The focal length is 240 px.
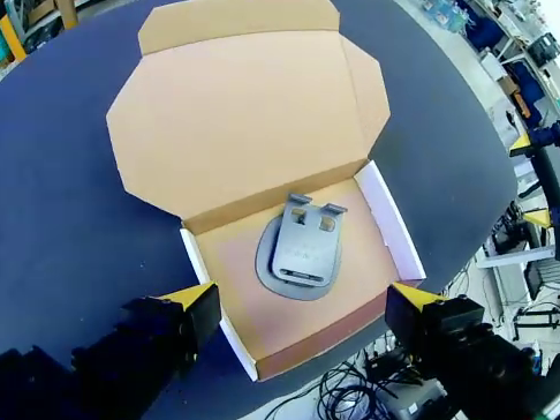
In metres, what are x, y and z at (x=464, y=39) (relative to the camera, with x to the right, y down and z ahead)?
(2.845, -2.686, 2.266)

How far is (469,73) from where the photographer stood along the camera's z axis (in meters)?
1.890

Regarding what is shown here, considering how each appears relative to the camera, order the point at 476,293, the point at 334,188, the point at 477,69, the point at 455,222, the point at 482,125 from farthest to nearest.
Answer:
the point at 477,69
the point at 476,293
the point at 482,125
the point at 455,222
the point at 334,188

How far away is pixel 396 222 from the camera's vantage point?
8.85 inches

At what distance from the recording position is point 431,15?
2082 mm

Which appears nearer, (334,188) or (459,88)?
(334,188)

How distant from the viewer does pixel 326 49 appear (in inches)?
7.54

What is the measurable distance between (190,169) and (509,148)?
2.036 meters

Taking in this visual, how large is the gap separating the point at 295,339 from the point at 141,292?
6.15 inches

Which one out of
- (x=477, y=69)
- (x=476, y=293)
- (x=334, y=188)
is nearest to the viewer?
(x=334, y=188)

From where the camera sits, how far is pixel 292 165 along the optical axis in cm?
20.8

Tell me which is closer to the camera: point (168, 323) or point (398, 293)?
point (168, 323)

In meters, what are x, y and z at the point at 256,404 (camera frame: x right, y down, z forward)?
(-0.030, 0.199, 0.190)

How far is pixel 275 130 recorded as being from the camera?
0.639 feet

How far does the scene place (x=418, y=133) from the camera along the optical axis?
1.028 feet

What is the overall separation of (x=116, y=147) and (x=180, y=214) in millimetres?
74

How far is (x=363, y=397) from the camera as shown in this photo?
2.529 feet

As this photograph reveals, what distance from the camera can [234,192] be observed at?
196 millimetres

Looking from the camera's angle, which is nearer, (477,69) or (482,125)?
(482,125)

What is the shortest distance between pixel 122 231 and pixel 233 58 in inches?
7.54

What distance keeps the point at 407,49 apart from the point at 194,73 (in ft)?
1.531

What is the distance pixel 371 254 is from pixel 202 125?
211 mm

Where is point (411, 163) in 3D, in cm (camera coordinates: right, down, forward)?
(18.0, -6.4, 29.5)
